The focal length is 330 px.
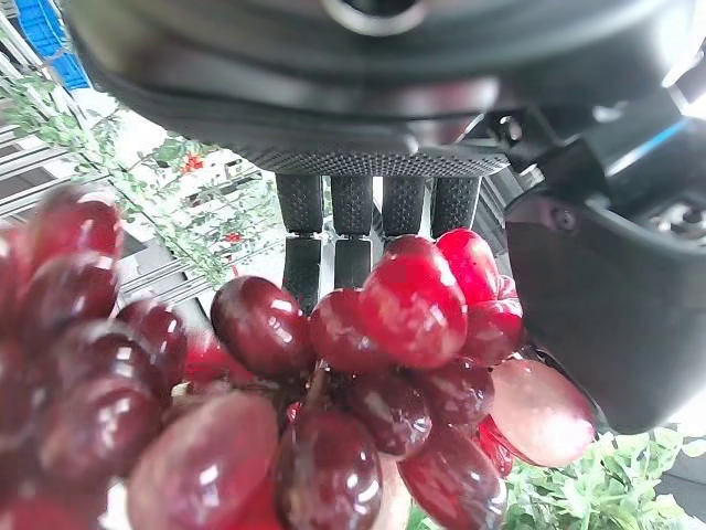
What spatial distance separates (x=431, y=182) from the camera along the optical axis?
0.120m

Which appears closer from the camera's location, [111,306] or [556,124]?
[556,124]

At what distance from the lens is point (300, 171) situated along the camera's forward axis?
0.092m

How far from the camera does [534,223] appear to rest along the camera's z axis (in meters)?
0.064

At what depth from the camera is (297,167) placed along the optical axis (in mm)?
86

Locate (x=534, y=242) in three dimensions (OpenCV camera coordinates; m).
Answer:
(0.032, -0.007, 0.066)

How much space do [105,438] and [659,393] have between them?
0.107m

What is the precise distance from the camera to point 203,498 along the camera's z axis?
63 millimetres

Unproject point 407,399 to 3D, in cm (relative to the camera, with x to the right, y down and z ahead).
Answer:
(0.8, 2.6, 7.0)

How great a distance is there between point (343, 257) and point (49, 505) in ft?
0.341

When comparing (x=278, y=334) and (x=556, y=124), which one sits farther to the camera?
(x=278, y=334)

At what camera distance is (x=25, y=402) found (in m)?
0.067

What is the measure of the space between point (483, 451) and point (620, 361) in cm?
4.0

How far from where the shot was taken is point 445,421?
0.077 m

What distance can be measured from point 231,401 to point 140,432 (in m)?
0.018

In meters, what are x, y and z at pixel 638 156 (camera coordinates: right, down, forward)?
(0.040, -0.018, 0.049)

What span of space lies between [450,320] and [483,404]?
25 millimetres

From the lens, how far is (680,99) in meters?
0.047

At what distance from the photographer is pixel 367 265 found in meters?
0.136

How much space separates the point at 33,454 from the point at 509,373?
0.104 meters
